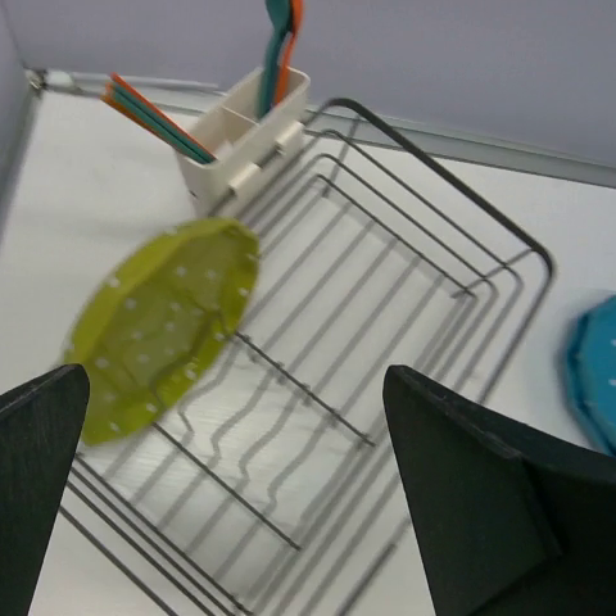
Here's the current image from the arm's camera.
- the white caddy at (234, 141) axial distance ahead of gripper: 288 mm
- sideways alignment to the white caddy at (234, 141): Left 12 mm
